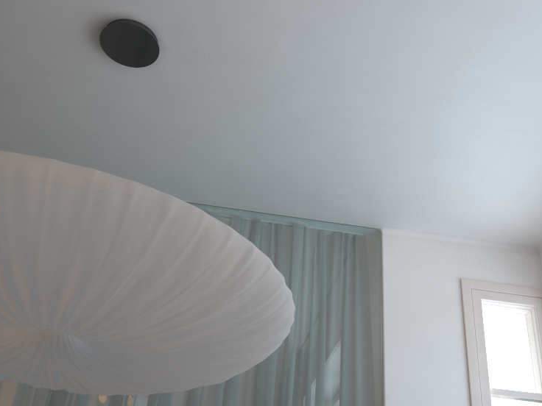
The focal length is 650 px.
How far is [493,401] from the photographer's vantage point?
2865 cm

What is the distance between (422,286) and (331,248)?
0.54 metres

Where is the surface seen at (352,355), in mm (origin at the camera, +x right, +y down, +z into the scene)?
(417, 783, 3299)

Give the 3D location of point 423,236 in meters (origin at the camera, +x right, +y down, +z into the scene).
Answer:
(0.89, 0.19, 3.75)

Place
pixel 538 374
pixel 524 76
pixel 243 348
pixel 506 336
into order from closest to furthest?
pixel 243 348, pixel 524 76, pixel 506 336, pixel 538 374

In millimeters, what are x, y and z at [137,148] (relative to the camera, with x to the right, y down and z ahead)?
(-669, -270, 3297)

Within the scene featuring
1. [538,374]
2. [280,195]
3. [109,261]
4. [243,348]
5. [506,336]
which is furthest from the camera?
[538,374]

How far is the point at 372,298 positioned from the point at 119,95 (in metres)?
1.67

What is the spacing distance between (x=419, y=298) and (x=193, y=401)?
134cm

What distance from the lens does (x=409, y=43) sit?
8.48 ft

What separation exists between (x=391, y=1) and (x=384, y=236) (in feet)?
5.27

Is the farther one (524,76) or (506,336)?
(506,336)

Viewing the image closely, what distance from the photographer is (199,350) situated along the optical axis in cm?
190

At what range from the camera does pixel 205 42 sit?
2.67 m

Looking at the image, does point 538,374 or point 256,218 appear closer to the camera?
point 256,218

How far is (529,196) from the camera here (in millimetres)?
3367

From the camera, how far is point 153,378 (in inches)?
82.5

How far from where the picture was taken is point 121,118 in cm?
311

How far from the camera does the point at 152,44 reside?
2.66m

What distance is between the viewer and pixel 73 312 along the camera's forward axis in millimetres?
1678

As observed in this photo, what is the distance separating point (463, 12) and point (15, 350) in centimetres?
195

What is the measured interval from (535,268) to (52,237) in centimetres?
305

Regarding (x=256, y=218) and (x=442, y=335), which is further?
(x=256, y=218)
